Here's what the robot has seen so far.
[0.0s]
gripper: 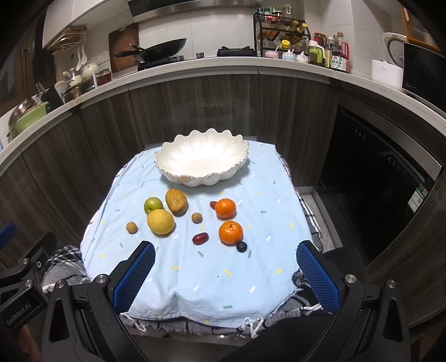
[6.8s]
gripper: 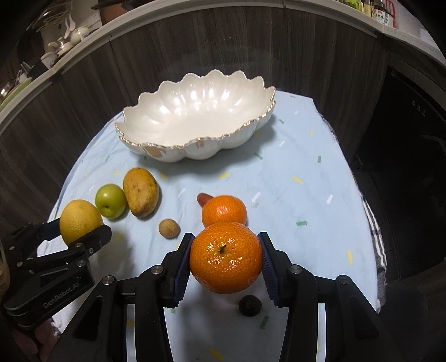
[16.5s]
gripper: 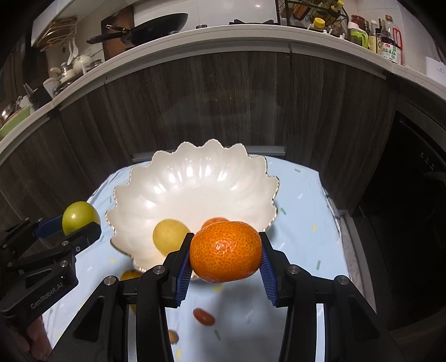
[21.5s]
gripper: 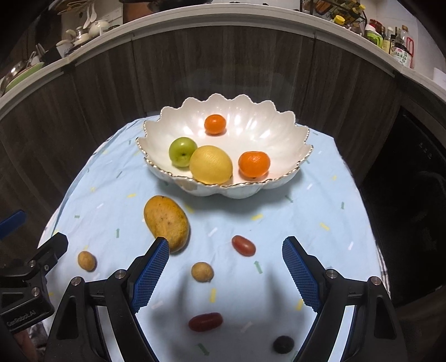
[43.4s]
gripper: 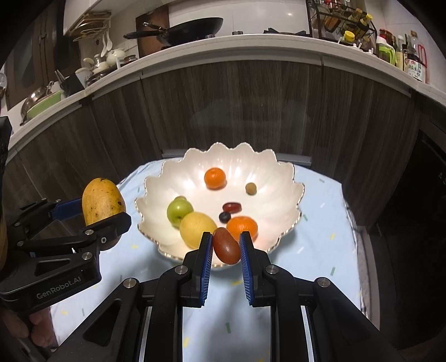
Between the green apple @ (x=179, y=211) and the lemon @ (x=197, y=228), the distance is 56 mm.
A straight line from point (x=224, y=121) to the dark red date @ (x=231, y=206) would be 334 mm long.
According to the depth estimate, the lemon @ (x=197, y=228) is 231 mm from the camera.
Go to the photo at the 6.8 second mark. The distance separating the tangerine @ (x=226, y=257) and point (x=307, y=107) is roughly 356 mm.
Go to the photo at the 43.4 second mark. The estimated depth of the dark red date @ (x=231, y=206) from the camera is 298 mm.
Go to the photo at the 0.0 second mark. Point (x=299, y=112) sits 693 mm from the camera.
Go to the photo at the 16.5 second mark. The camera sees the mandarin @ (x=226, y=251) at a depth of 84 mm.
